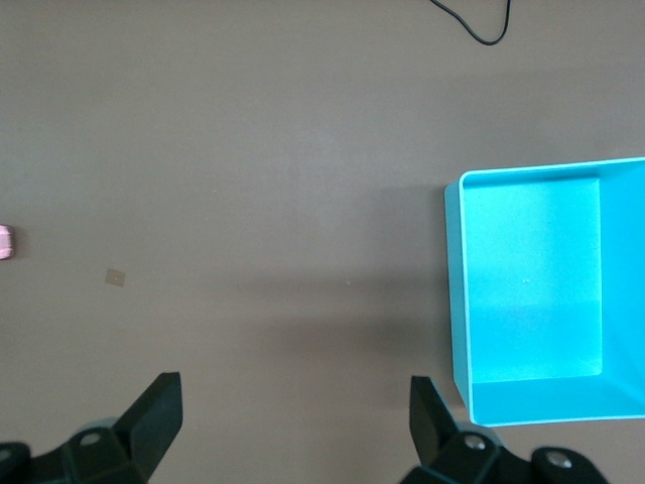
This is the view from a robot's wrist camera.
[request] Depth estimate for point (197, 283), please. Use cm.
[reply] 58.5 cm
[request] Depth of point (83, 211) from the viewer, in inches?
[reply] 22.9 in
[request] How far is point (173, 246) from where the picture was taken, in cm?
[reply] 58.1 cm
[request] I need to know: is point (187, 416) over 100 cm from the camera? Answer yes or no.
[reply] no
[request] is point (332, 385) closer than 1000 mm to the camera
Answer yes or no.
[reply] yes
